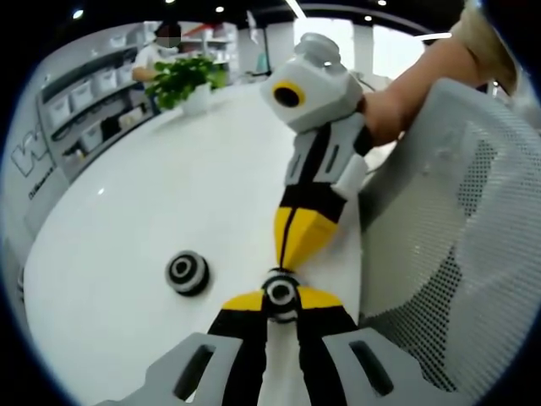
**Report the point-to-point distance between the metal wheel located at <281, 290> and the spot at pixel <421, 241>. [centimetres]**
Around 14.6 cm, point to point.

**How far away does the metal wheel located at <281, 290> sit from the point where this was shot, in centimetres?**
The depth is 12.8 cm.

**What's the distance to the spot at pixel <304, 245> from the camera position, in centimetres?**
That's 12.9 cm.

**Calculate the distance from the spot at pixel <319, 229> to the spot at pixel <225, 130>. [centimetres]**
Around 40.9 cm.

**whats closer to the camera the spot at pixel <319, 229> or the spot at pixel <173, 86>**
The spot at pixel <319, 229> is closer.

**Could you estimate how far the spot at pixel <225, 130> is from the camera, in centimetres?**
It's about 42.9 cm away.

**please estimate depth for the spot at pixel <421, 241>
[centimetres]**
Close to 13.6 cm.

